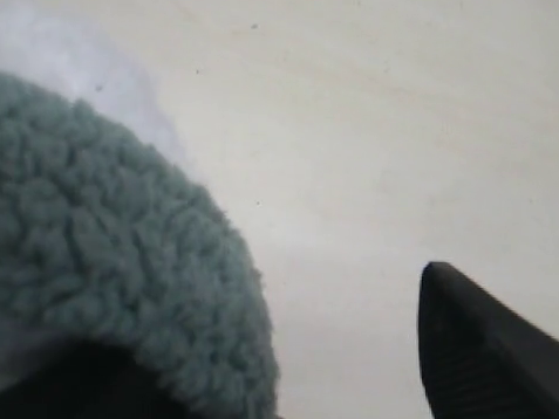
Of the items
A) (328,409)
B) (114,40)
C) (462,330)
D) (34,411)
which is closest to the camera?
(34,411)

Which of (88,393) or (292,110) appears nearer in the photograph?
(88,393)

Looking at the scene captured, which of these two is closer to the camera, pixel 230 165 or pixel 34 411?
pixel 34 411

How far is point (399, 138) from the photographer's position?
36.8cm

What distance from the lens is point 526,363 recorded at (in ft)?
0.26

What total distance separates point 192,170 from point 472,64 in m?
0.22

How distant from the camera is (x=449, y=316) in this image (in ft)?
0.33

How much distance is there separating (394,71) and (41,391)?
0.33m

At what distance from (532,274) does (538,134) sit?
10.5cm

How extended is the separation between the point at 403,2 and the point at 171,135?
18.5cm

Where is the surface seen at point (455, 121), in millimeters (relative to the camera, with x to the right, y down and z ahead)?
(120, -61, 393)

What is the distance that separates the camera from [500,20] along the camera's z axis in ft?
1.37

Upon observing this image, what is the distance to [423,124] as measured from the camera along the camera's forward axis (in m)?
0.38

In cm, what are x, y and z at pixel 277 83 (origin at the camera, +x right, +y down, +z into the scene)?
(-0.1, -7.2, 32.4)

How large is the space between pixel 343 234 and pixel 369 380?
0.294 feet

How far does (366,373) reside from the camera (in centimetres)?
35.4

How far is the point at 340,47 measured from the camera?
34.6cm

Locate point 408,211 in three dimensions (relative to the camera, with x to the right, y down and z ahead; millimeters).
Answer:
(83, 1, 371)

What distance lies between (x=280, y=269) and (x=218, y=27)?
0.14 m

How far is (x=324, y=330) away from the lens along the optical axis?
339mm

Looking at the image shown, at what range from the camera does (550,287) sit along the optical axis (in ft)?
1.44

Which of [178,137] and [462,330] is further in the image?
[178,137]

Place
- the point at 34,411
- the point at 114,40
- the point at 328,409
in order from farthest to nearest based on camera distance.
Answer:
1. the point at 328,409
2. the point at 114,40
3. the point at 34,411
